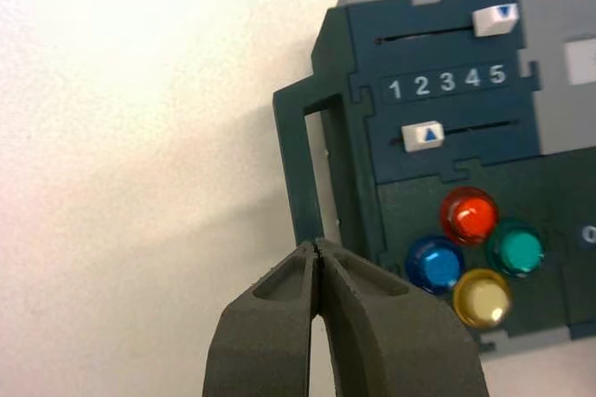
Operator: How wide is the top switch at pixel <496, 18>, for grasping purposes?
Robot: Something like 0.6 inches.
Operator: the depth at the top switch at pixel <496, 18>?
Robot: 7.8 inches, roughly.
